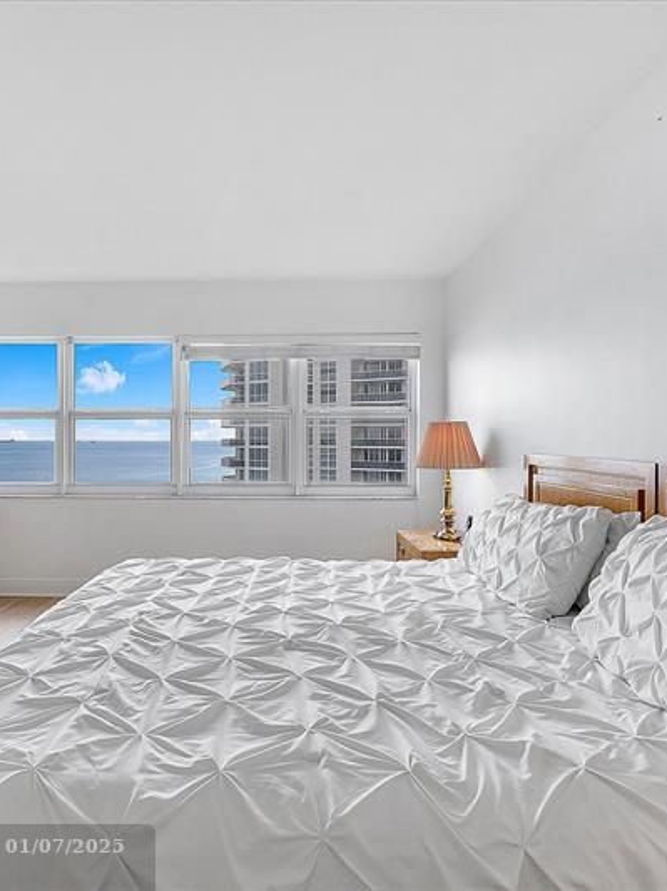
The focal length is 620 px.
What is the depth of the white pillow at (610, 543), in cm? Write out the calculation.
Endpoints: (639, 512), (574, 607)
Physical size ≈ 39.5 cm
Apparent size = √((639 - 574)² + (607 - 512)²) = 115 px
Depth = focal length × physical size / apparent size = 620 × 39.5 / 115 = 213.0 cm
